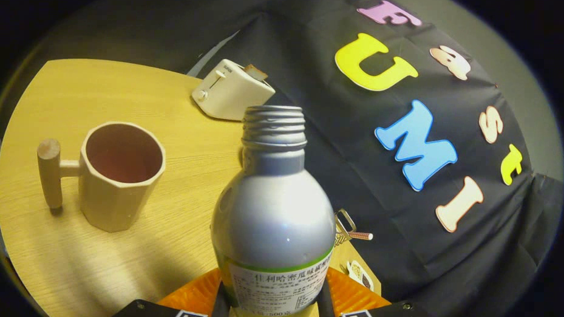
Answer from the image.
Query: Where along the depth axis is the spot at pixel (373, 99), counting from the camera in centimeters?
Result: 66.9 cm
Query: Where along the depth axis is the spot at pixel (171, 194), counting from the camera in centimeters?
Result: 25.3 cm
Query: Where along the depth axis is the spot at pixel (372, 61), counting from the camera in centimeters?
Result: 66.1 cm
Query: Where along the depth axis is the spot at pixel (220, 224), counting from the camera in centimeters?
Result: 7.7 cm
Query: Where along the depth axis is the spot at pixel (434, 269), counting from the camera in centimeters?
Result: 52.4 cm
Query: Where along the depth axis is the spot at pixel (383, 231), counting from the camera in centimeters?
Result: 64.8 cm
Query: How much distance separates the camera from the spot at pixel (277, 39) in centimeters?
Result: 79.1 cm
